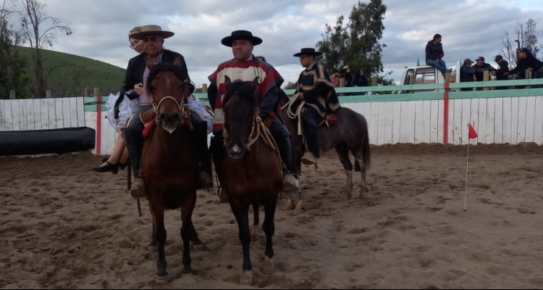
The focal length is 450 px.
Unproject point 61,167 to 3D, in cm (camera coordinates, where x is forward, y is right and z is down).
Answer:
(1161, -546, 59)

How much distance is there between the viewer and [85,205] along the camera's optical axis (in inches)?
300

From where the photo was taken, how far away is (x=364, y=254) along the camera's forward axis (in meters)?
4.76

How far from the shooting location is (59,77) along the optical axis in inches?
1783

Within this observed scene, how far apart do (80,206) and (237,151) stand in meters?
4.92

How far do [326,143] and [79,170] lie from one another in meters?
6.90

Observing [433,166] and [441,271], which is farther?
[433,166]

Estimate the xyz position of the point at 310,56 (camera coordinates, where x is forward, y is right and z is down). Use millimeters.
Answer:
(7301, 645, -1449)

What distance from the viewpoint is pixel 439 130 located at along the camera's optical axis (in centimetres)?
1298

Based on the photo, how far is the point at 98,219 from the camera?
265 inches

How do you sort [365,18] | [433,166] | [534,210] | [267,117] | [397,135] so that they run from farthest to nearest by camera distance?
[365,18] > [397,135] > [433,166] > [534,210] > [267,117]

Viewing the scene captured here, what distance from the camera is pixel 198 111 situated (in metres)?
4.95

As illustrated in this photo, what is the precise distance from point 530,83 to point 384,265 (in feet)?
33.3

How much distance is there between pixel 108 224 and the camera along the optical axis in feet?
20.9

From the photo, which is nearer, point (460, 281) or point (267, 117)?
point (460, 281)

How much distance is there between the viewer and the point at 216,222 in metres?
6.36

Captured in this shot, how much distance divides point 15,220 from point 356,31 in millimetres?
21461

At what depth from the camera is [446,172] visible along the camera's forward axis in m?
9.47

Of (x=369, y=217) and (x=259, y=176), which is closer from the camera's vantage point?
(x=259, y=176)

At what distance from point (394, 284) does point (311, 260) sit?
3.37ft

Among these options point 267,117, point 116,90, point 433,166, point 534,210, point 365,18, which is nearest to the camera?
point 267,117

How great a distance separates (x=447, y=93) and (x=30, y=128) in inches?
497

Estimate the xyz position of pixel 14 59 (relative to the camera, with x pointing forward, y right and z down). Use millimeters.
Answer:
(21297, -12231, -4054)
